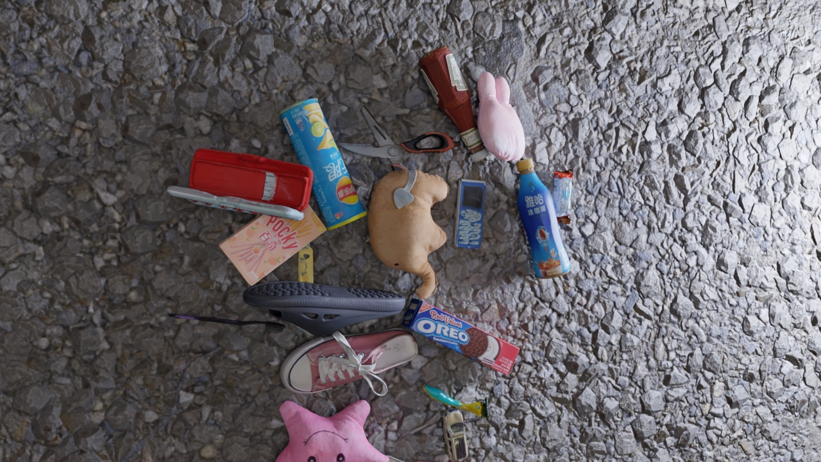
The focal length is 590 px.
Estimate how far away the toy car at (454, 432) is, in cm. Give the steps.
Edge pixels: (451, 409), (458, 461)
True size across the view ≈ 9.6 cm
Apparent size = √((458 − 451)² + (461 − 409)²) = 52 px
Depth = focal length × true size ÷ apparent size = 590 × 9.6 ÷ 52 = 108.9 cm
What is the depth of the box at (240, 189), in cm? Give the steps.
Edge pixels: (168, 186), (306, 208)
True size across the view ≈ 21.7 cm
Apparent size = √((306 − 168)² + (208 − 186)²) = 140 px
Depth = focal length × true size ÷ apparent size = 590 × 21.7 ÷ 140 = 91.5 cm
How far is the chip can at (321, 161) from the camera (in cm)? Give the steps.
Edge pixels: (296, 103), (347, 223)
True size across the view ≈ 21.8 cm
Apparent size = √((347 − 296)² + (223 − 103)²) = 130 px
Depth = focal length × true size ÷ apparent size = 590 × 21.8 ÷ 130 = 98.9 cm
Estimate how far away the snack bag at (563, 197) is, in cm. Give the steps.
Edge pixels: (564, 171), (562, 223)
True size across the view ≈ 9.8 cm
Apparent size = √((564 − 562)² + (223 − 171)²) = 52 px
Depth = focal length × true size ÷ apparent size = 590 × 9.8 ÷ 52 = 111.2 cm
